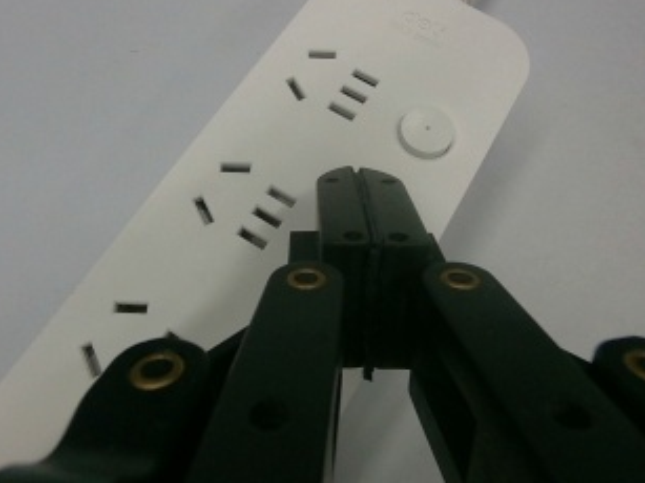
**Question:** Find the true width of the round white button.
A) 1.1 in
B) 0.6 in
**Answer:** B) 0.6 in

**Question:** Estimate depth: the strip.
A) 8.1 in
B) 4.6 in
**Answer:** B) 4.6 in

